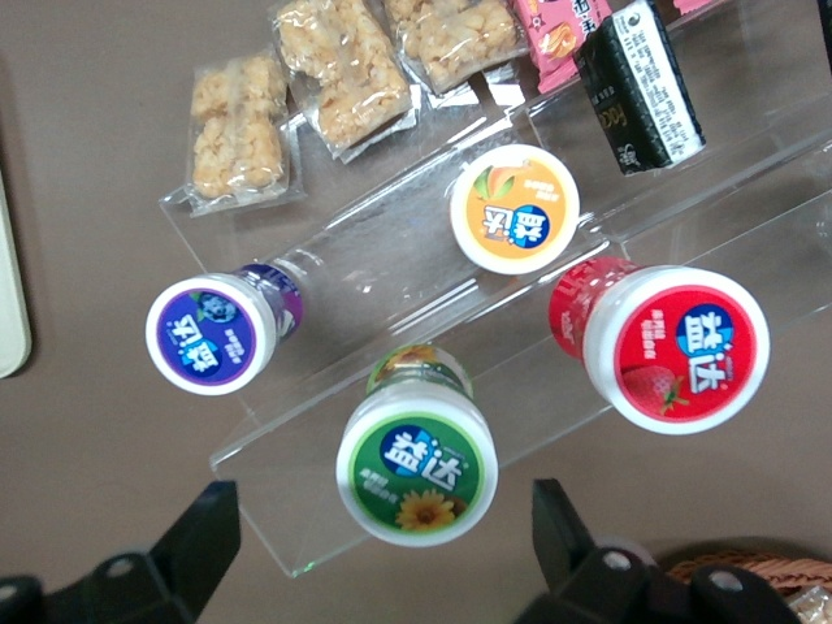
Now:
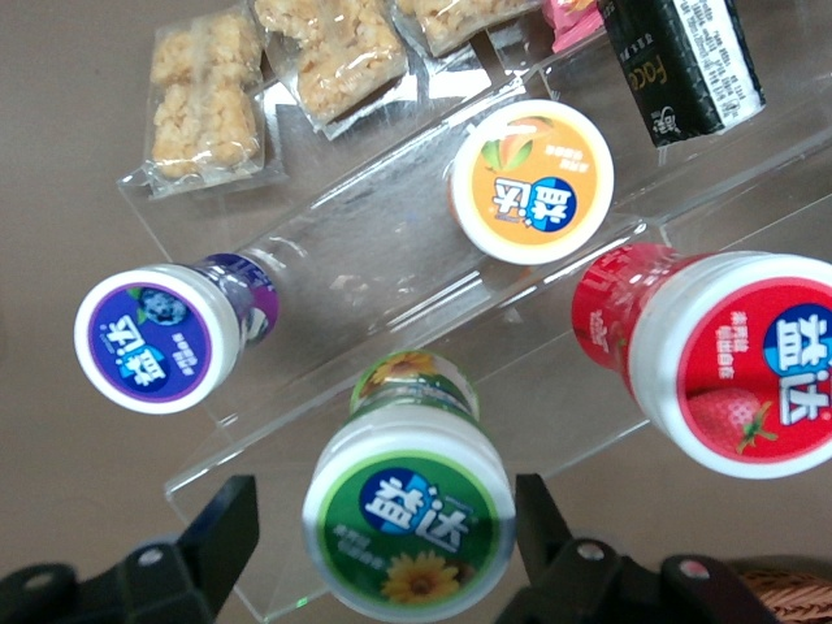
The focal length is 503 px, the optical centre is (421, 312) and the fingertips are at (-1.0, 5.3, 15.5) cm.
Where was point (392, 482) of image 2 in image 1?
[404, 435]
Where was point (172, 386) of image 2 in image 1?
[223, 372]
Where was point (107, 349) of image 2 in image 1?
[171, 341]
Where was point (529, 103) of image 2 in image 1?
[511, 148]
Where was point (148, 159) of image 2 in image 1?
[190, 182]
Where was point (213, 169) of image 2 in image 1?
[246, 191]
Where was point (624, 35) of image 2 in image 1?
[594, 85]
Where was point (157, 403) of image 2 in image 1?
[211, 386]
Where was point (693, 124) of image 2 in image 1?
[649, 159]
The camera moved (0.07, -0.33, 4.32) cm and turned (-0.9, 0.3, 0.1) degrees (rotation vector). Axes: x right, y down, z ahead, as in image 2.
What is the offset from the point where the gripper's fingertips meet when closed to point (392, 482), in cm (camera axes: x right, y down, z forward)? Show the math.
Same point in image 1: (404, 435)
Lens distortion: small
Without the rotation = (404, 435) rotated by (0.9, -0.3, -0.1) degrees = (402, 427)
Parallax in y = 427 − 482 = -55 px
Pixels from centre = 427 − 312 = 115 px
Depth = (focal length × move down − pixels from centre × move ahead) ÷ parallax = (503 × (-0.33) − 115 × 4.32) ÷ (-55) = (-165.99 − 496.8) ÷ (-55) = -662.79 ÷ (-55) = 12.1 cm
Right of the camera = (x − centre x) × depth ÷ focal length = (392 − 421) × 12.1 ÷ 503 = -0.7 cm
Down from the camera = (y − centre y) × depth ÷ focal length = (482 − 312) × 12.1 ÷ 503 = 4.1 cm
From the fingertips = (right, down, depth) − fingertips = (-0.7, 4.1, 12.1) − (-1.0, 5.3, 15.5) = (0.3, -1.2, -3.4) cm
Would the fingertips close on that exact spot? maybe
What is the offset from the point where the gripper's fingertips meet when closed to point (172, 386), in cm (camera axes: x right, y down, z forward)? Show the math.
Same point in image 1: (223, 372)
Lens distortion: small
Without the rotation = (223, 372) rotated by (0.9, -0.3, -0.1) degrees = (220, 364)
Parallax in x = 220 − 172 = 48 px
Pixels from centre = 220 − 421 = -201 px
Depth = (focal length × move right − pixels from centre × move ahead) ÷ parallax = (503 × 0.07 − (-201) × 4.32) ÷ 48 = (35.21 − (-868.32)) ÷ 48 = 903.53 ÷ 48 = 18.8 cm
Right of the camera = (x − centre x) × depth ÷ focal length = (172 − 421) × 18.8 ÷ 503 = -9.3 cm
Down from the camera = (y − centre y) × depth ÷ focal length = (386 − 312) × 18.8 ÷ 503 = 2.8 cm
From the fingertips = (right, down, depth) − fingertips = (-9.3, 2.8, 18.8) − (-1.0, 5.3, 15.5) = (-8.3, -2.5, 3.3) cm
Would the fingertips close on that exact spot? no
